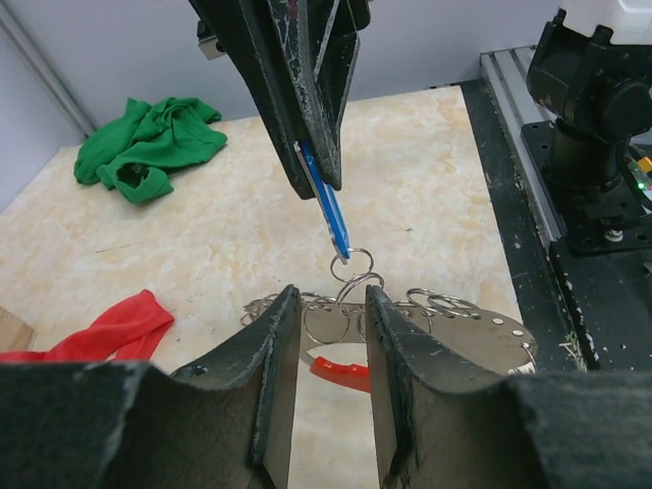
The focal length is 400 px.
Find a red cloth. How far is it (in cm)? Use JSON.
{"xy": [129, 330], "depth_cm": 36.5}
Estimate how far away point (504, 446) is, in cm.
3.4
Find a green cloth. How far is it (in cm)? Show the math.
Location: (157, 140)
Edges: (107, 186), (200, 100)
Size in pixels = √((200 - 107)² + (186 - 100)²) = 127 px
Physical size ≈ 20.4 cm
Depth = focal length · physical size / size in pixels = 400 · 20.4 / 127 = 64.3 cm
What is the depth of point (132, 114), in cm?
60.1
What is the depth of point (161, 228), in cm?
49.5
